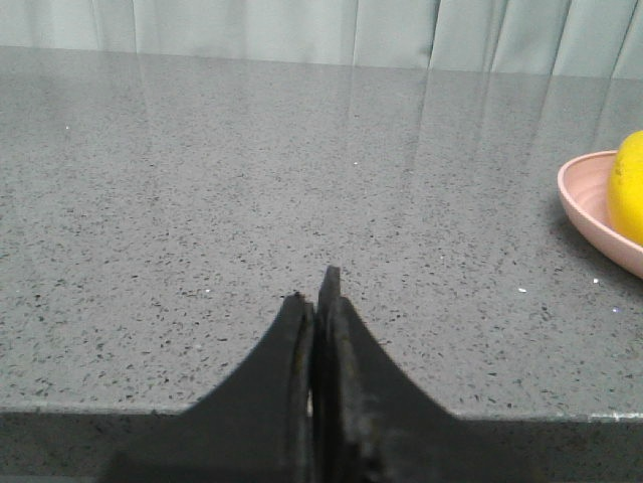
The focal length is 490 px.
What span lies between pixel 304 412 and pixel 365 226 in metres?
0.224

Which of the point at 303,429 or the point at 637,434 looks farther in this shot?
the point at 637,434

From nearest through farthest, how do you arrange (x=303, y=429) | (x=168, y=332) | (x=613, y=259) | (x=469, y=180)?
(x=303, y=429) < (x=168, y=332) < (x=613, y=259) < (x=469, y=180)

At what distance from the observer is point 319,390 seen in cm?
10.6

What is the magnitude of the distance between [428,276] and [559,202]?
148 millimetres

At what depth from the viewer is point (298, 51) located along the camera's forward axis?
2.400 ft

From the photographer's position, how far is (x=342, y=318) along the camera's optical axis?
0.103 m

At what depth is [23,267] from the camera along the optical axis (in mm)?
249

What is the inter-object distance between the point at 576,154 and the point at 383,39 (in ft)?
1.228

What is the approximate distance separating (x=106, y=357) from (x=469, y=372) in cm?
14.6

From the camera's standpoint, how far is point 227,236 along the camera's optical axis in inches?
11.23

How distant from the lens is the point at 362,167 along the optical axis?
1.280 ft

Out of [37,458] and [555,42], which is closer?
[37,458]

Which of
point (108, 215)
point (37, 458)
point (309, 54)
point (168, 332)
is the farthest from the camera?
point (309, 54)

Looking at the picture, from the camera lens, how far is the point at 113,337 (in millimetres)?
208

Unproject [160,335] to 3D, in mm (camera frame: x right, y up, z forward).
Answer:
(-69, -50, 211)

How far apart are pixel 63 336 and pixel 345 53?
61.9cm

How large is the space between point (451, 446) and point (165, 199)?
0.947 ft

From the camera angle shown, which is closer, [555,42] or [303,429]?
[303,429]

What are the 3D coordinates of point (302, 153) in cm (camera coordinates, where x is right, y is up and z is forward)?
(-1.6, 5.5, 40.9)

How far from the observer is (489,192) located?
14.19 inches

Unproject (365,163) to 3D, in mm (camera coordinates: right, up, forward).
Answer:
(35, 45, 397)

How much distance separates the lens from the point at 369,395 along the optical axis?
73 millimetres
